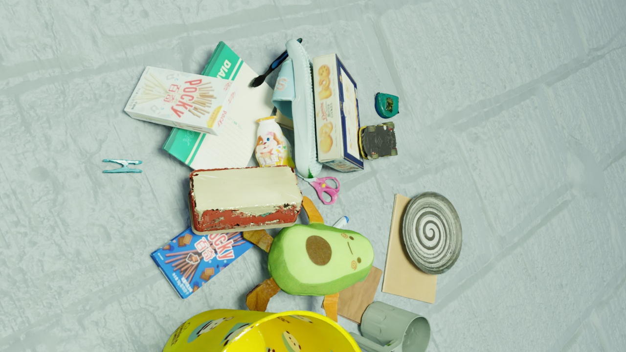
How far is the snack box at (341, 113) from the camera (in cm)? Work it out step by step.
Opposite edges: (331, 54), (341, 172)
True size parallel to the image plane ≈ 21.5 cm
Size in pixels = √((341 − 331)² + (172 − 54)²) = 118 px
Focal length ≈ 450 px
Distance from the camera = focal length × true size / size in pixels = 450 × 21.5 / 118 = 82.0 cm
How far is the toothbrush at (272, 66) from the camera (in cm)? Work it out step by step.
Opposite edges: (250, 87), (302, 40)
True size parallel to the image plane ≈ 12.9 cm
Size in pixels = √((302 − 250)² + (87 − 40)²) = 70 px
Distance from the camera = focal length × true size / size in pixels = 450 × 12.9 / 70 = 82.9 cm
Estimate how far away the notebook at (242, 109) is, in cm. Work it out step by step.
Opposite edges: (247, 63), (191, 168)
True size parallel to the image plane ≈ 19.8 cm
Size in pixels = √((247 − 191)² + (168 − 63)²) = 119 px
Distance from the camera = focal length × true size / size in pixels = 450 × 19.8 / 119 = 74.9 cm
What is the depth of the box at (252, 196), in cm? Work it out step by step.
Opposite edges: (189, 204), (303, 196)
True size parallel to the image plane ≈ 17.8 cm
Size in pixels = √((303 − 189)² + (204 − 196)²) = 114 px
Distance from the camera = focal length × true size / size in pixels = 450 × 17.8 / 114 = 70.3 cm
